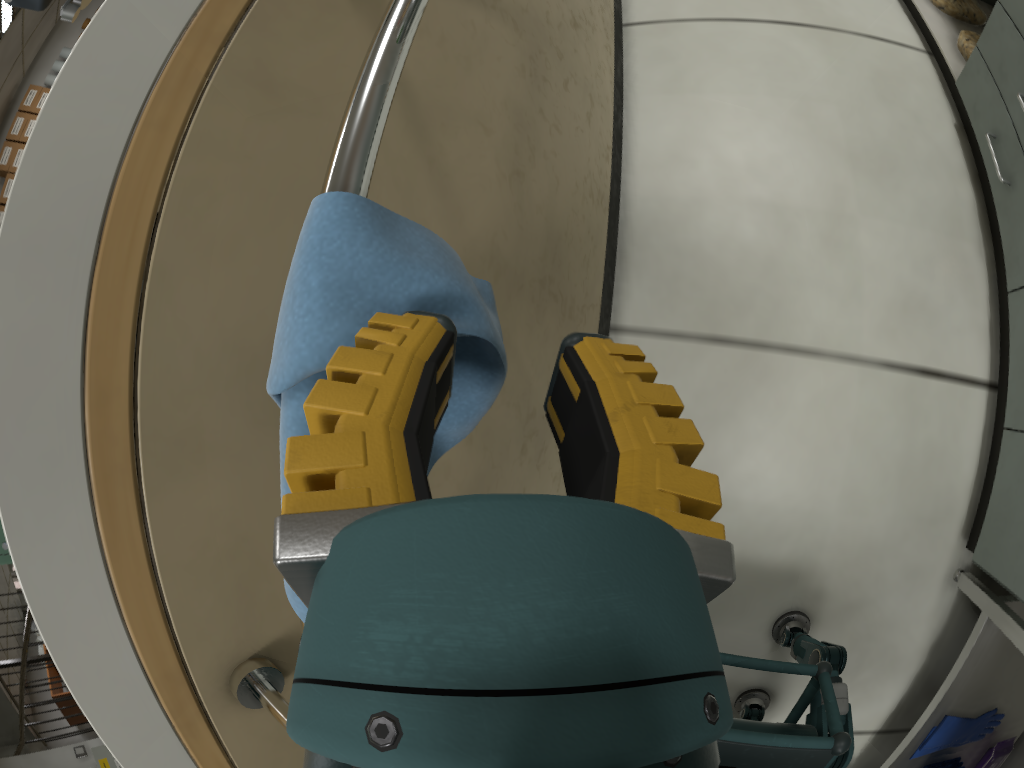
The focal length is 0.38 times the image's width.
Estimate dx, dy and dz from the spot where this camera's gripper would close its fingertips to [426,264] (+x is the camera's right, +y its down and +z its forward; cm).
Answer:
(-2.8, -4.2, 1.4)

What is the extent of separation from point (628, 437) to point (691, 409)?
0.79 m

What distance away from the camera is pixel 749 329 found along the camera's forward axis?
727mm

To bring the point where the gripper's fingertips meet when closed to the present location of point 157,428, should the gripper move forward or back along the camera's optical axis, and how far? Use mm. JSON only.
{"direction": "forward", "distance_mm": 28}

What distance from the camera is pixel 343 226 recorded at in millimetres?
112

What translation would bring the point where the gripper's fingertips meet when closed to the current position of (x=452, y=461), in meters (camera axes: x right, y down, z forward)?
(-0.059, 0.079, 0.278)

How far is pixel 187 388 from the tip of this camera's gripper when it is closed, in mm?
178

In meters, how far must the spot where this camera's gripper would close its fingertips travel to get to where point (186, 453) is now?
0.19

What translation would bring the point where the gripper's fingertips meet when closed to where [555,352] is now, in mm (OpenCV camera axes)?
(69, -48, 481)

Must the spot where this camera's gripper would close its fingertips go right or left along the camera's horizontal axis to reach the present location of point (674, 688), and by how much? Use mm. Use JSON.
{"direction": "right", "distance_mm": 19}

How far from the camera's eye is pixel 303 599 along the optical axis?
0.06 meters

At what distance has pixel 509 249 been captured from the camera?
1.441 feet

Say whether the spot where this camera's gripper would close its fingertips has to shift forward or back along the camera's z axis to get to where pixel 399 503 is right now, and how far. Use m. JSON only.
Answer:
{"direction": "back", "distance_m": 0.059}

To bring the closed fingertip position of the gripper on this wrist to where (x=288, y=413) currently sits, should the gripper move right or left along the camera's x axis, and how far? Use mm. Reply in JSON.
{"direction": "left", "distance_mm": 71}

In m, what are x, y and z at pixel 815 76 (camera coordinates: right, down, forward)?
(0.794, -0.805, 0.580)

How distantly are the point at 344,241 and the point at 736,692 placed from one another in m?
1.20

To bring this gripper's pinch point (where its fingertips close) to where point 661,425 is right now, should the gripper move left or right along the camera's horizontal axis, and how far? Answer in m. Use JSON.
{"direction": "right", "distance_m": 0.038}

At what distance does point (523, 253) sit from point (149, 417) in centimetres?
42.4

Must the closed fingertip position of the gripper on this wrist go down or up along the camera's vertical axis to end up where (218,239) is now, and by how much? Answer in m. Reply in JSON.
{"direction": "up", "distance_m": 0.080}

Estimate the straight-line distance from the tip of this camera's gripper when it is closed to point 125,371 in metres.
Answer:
0.19
